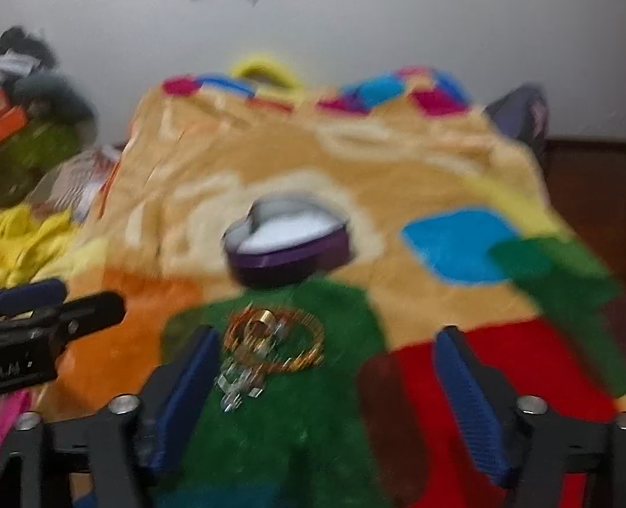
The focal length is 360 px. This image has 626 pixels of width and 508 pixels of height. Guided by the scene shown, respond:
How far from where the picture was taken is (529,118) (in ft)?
3.791

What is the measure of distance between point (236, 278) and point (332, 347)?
104mm

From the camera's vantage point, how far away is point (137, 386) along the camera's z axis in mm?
201

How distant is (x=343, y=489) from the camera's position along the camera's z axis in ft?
0.494

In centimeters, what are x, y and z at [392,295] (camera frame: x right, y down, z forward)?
(5.4, 2.9, 24.3)

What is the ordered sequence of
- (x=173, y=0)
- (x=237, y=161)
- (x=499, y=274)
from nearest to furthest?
1. (x=499, y=274)
2. (x=237, y=161)
3. (x=173, y=0)

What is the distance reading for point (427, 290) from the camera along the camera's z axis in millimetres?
249

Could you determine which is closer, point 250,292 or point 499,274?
point 499,274

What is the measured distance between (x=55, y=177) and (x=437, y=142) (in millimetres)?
1234

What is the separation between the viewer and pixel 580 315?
8.25 inches

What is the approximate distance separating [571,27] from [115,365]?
1900mm

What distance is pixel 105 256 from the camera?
0.295 metres

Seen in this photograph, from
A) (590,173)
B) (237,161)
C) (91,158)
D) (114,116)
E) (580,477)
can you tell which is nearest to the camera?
(580,477)

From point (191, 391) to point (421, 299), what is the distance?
0.187m

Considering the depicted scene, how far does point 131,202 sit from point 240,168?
0.179 m

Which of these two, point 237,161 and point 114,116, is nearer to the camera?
point 237,161

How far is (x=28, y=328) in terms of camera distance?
0.109 m

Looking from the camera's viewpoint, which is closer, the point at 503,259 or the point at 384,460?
the point at 384,460

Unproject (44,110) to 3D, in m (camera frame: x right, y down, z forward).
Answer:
(-1.294, -0.666, 1.275)

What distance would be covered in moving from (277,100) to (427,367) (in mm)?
733

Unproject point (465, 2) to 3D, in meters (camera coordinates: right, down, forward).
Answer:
(0.614, -1.020, 1.111)

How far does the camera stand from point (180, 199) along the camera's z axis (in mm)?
414

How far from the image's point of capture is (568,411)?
0.154 m
